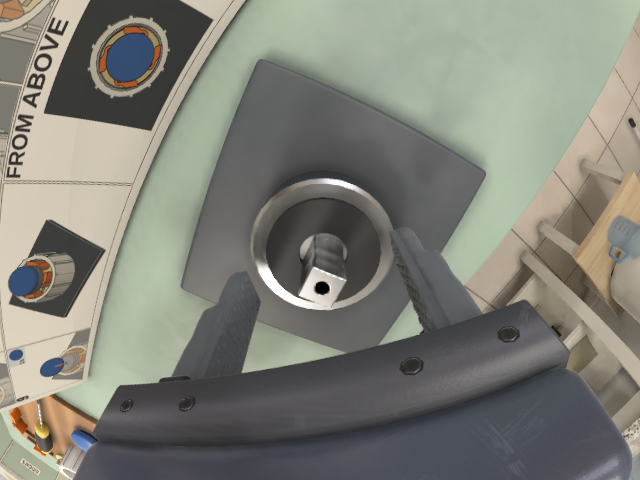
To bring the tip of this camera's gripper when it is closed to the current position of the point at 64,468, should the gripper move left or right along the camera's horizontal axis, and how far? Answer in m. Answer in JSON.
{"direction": "left", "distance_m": 0.416}

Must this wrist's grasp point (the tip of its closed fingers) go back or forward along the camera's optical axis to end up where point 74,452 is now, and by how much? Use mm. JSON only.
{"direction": "forward", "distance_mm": 180}

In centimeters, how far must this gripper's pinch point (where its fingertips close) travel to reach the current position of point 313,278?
2.1

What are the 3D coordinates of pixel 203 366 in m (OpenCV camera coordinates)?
(-0.038, 0.041, 0.095)

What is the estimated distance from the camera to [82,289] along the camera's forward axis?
19.6 cm

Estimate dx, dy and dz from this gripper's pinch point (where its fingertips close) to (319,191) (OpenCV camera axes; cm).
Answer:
(-0.1, -3.8, 0.1)

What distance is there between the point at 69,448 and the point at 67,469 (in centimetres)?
4.6

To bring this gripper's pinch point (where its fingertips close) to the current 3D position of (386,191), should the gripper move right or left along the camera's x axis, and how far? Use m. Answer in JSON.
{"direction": "right", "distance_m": 0.037}

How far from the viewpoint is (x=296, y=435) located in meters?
0.050

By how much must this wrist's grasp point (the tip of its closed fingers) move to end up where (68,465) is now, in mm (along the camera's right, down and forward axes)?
(-403, 347, 153)

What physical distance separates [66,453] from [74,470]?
51 mm

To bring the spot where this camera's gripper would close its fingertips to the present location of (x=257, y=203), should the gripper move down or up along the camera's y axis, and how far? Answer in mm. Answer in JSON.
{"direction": "up", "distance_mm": 35}

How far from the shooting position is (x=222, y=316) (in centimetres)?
12.1

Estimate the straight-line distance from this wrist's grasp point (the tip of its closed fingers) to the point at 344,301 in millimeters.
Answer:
36

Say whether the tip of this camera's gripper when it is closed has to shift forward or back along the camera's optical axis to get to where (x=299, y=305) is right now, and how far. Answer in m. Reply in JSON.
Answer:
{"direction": "forward", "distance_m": 0.028}

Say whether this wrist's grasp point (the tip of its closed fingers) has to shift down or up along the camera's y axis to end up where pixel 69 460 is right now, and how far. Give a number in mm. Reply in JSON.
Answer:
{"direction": "down", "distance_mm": 343}

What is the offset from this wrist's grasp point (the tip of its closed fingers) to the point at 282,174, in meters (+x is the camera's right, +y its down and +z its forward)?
(-0.022, -0.051, 0.022)

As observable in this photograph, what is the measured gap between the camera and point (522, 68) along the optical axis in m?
0.157

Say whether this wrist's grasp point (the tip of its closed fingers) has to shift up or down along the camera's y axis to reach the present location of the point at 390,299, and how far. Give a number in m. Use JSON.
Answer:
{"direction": "down", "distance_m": 0.026}

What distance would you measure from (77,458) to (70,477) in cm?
8.0
